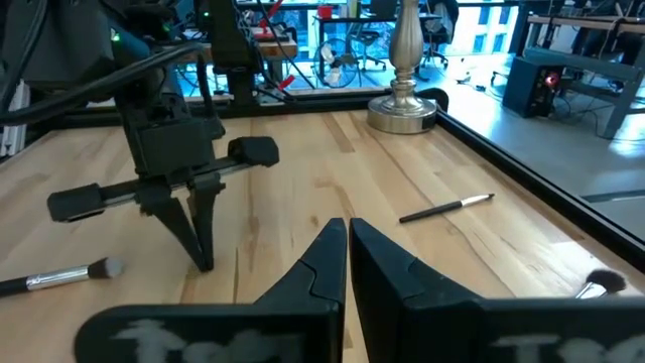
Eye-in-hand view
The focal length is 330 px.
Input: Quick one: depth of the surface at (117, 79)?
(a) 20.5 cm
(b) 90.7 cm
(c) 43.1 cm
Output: (a)
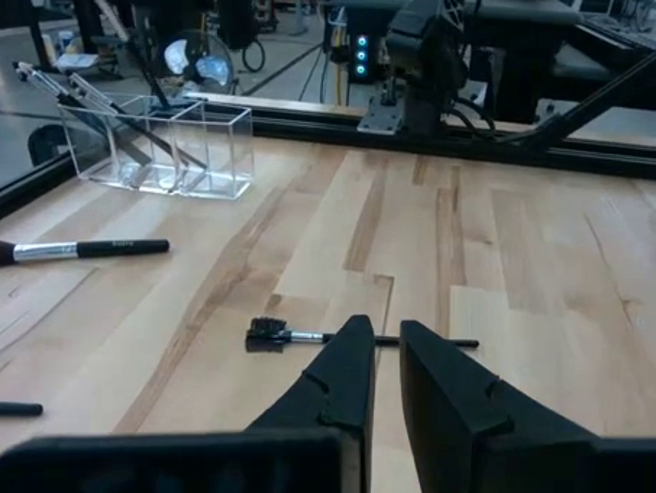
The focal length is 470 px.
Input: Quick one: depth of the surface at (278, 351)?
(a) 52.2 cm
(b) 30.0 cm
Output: (b)
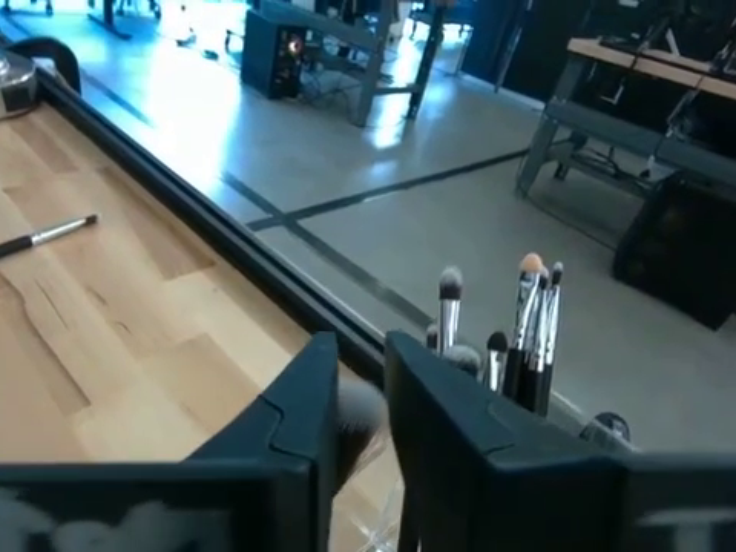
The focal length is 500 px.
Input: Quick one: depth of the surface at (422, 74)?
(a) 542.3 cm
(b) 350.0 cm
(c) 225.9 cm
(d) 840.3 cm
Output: (b)
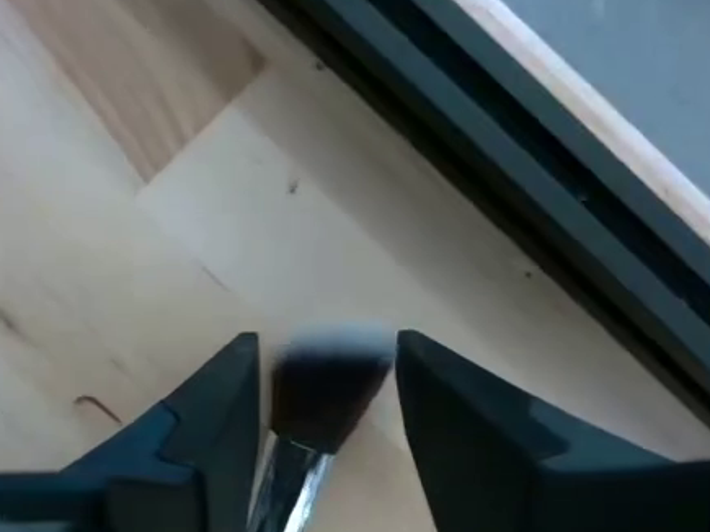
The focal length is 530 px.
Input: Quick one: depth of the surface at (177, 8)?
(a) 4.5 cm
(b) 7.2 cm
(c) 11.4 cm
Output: (c)
